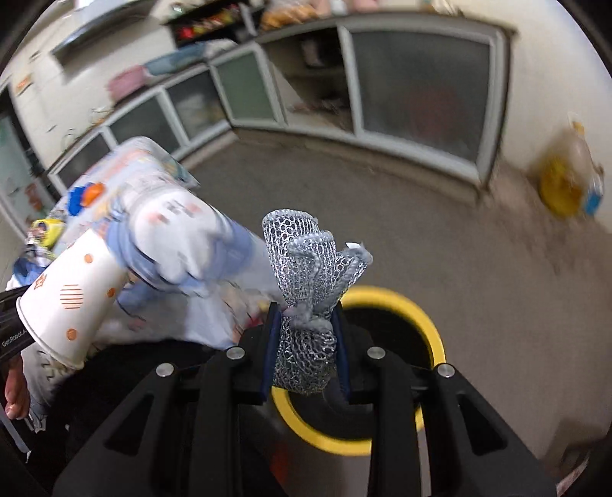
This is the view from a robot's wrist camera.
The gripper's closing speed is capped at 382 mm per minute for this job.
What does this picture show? A black gripper holds a silvery mesh bundle above a round, yellow-rimmed dark container on a grey floor, with a cloth-covered surface and a row of cabinets nearby.
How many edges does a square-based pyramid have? Eight edges
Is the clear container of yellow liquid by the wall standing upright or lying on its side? It is standing upright.
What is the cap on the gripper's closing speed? The closing speed is capped at 382 mm per minute.
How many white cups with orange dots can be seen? Just one
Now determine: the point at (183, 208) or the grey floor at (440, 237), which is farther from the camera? the grey floor at (440, 237)
